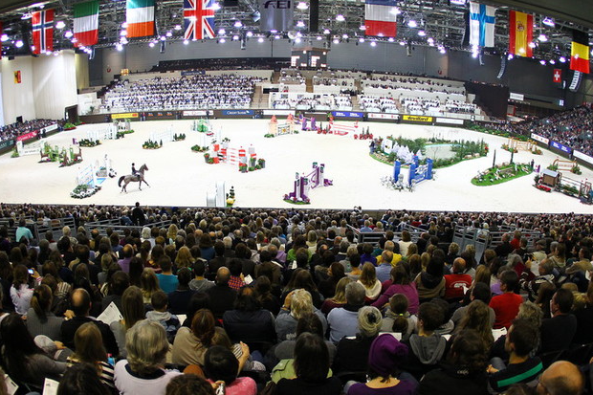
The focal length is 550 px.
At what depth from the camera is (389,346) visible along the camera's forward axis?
13.3 ft

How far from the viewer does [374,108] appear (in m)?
49.3

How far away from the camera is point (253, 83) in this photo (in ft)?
178

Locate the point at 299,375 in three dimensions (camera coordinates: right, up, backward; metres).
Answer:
(0.02, -1.28, -3.96)

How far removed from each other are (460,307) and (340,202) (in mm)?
17876

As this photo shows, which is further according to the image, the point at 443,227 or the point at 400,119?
the point at 400,119

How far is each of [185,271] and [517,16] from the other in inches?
823

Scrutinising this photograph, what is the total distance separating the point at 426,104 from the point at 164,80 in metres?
25.9

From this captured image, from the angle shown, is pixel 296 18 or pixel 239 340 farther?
pixel 296 18

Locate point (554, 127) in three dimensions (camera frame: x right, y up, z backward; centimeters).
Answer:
(1961, 531, -4242)

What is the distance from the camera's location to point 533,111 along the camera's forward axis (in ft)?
164

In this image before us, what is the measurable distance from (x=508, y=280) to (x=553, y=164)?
29683mm

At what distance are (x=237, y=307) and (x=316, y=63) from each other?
5429 centimetres

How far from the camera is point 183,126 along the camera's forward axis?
1710 inches

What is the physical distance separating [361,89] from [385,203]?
32538 millimetres

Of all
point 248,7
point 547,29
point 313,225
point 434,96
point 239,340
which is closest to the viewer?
point 239,340

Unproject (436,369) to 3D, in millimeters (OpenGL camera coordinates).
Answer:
(1061, -1304, -4183)

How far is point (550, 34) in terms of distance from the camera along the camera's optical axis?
3839 centimetres

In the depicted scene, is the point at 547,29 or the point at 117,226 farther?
the point at 547,29

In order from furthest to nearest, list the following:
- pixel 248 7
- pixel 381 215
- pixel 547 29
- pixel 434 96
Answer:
pixel 434 96, pixel 248 7, pixel 547 29, pixel 381 215

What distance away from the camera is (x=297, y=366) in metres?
3.92

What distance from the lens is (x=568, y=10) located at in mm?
7724

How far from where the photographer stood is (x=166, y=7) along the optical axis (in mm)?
42640
